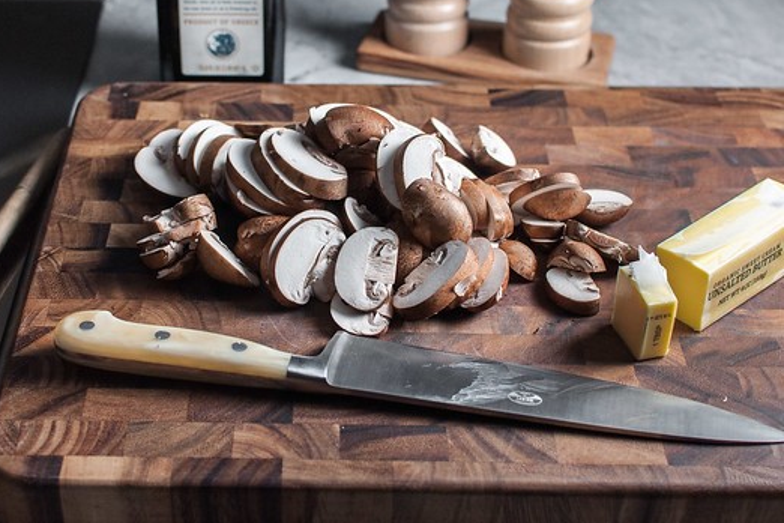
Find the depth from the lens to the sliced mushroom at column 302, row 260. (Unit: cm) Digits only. 101.8
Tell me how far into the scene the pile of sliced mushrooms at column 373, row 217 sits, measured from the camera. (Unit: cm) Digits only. 105.6
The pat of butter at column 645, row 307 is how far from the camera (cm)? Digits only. 96.5
